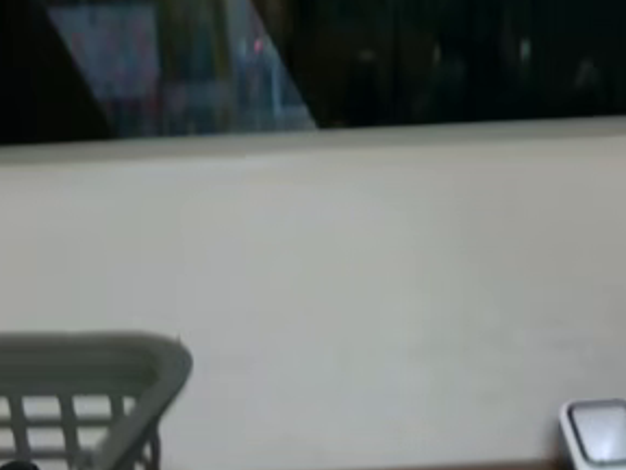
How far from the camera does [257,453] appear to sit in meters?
0.795

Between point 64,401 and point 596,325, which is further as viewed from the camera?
point 596,325

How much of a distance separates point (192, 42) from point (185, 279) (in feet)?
0.794

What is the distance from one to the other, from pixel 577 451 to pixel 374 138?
373 millimetres

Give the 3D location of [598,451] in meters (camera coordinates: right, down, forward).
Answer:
(0.283, 0.214, 0.665)

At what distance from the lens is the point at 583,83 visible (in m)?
0.714

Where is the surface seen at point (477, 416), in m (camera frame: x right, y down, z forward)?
(0.185, 0.203, 0.770)

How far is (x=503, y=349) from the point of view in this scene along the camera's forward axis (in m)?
0.752

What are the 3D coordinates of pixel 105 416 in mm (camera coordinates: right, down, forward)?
(-137, 122, 487)

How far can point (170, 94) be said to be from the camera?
744 millimetres

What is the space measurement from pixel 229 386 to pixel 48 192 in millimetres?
274

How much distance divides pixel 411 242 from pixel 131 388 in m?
0.361

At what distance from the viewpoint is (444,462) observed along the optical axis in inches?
30.87

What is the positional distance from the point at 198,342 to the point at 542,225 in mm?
386

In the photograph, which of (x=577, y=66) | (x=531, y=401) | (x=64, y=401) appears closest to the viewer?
(x=64, y=401)

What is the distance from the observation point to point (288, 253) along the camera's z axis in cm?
74.5

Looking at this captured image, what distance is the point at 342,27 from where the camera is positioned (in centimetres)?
71.8

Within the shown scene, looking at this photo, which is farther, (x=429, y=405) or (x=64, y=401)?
(x=429, y=405)

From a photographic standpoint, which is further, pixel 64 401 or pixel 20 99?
pixel 20 99

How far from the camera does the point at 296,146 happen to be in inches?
28.74

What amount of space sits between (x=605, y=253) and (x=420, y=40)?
11.68 inches

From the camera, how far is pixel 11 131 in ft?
2.510

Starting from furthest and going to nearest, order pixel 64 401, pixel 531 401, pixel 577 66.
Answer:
pixel 531 401 → pixel 577 66 → pixel 64 401
